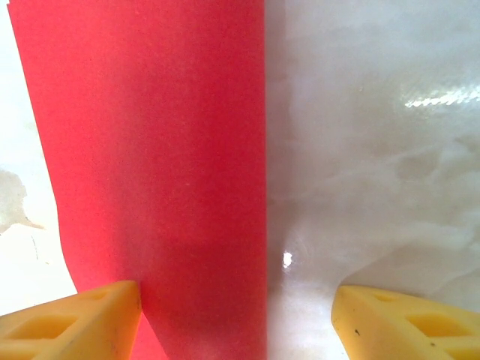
<question>How much do the fingers need to go left or right to get in line with the red sheet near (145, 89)? Use a full sentence.</question>
<answer>The side offset from the fingertips to the red sheet works out to 1 inch to the left.</answer>
